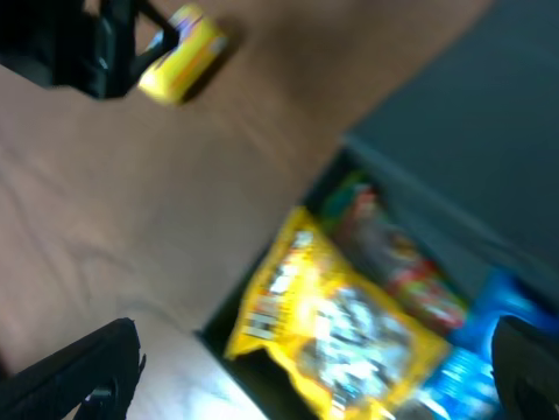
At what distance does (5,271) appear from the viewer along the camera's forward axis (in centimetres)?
50.2

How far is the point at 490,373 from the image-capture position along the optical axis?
231 mm

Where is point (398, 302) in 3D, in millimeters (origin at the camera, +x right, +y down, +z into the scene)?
(88, 68, 273)

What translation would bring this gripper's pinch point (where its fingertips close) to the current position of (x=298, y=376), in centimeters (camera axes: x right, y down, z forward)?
(0.6, 8.3, 17.2)

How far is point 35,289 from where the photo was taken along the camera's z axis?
0.474m

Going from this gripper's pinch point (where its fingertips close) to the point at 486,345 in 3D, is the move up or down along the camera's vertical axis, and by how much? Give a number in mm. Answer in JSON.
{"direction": "down", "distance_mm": 54}

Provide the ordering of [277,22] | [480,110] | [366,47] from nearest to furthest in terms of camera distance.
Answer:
[480,110]
[366,47]
[277,22]

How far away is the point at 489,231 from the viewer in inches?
8.58

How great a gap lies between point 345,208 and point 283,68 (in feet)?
0.577

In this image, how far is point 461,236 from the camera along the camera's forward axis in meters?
0.260

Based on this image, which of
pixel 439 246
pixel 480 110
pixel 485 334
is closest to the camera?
pixel 485 334

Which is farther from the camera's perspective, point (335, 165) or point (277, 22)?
point (277, 22)

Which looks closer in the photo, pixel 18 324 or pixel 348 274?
pixel 348 274

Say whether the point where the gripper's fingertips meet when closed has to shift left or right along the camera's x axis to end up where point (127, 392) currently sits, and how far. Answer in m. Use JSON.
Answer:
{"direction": "left", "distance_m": 0.044}

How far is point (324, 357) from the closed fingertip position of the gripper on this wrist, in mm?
183

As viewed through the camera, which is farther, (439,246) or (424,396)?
(439,246)

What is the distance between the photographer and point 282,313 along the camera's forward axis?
27.4cm

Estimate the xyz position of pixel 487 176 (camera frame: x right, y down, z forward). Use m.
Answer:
(0.138, -0.022, 0.239)

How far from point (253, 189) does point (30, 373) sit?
31.2cm

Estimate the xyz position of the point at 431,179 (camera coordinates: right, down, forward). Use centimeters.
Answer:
(10.1, -2.0, 24.2)

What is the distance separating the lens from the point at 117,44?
0.214m

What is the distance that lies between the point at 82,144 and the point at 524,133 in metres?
0.484

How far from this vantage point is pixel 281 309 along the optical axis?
0.274 metres

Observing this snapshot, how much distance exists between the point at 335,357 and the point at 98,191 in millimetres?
348

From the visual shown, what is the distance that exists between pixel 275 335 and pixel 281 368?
0.152 ft

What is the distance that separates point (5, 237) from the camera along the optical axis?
0.515m

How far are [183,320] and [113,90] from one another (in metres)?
0.237
